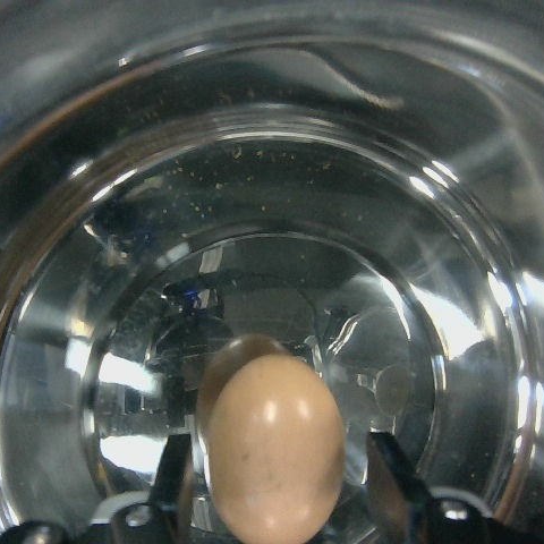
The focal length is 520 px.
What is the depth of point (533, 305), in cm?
17.7
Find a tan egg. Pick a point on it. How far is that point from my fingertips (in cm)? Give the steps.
Where the fingertips would meet: pixel (277, 462), depth ~ 16.0 cm
Tan egg: pixel (278, 453), depth ~ 15.9 cm
Ahead = object depth - fingertip depth = 15.9 - 16.0 = -0.1 cm
Right of the fingertips ~ 0.0 cm
Down from the fingertips ~ -0.3 cm
Straight-line distance = sqrt(ahead**2 + right**2 + down**2) = sqrt((-0.1)**2 + 0.0**2 + (-0.3)**2) = 0.3 cm
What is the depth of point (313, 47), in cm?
12.8
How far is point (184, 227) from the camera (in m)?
0.184
